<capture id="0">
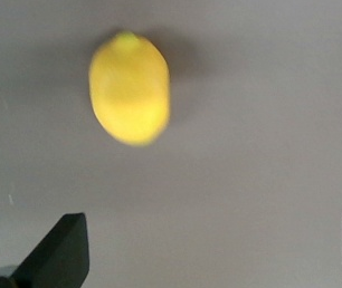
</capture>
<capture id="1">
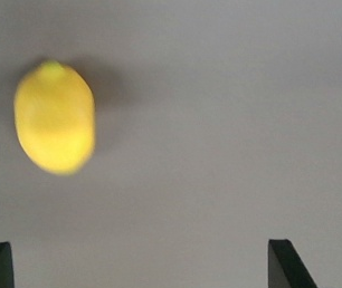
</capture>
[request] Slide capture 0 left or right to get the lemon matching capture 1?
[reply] left
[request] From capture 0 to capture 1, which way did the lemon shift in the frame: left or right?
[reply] left
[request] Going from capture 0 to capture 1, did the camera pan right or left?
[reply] right
